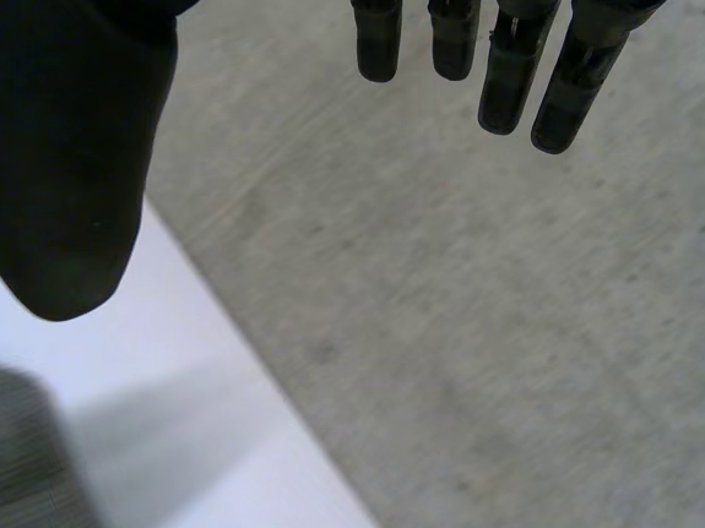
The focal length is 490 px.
<question>From this vantage point, how far off is pixel (348, 208)?</question>
<answer>0.534 meters</answer>
<question>Could you tell me how far apart pixel (341, 56) and pixel (667, 397) really are?</question>
<answer>0.479 meters</answer>
<question>Please tell me the depth of pixel (581, 164) as seen from the camera.</question>
<answer>0.466 meters</answer>
<question>Estimate the distance from the camera to pixel (590, 457).</question>
<answer>0.475 meters</answer>
<question>Compared with pixel (667, 397), is pixel (341, 56) farther from the camera?</question>
<answer>Yes</answer>
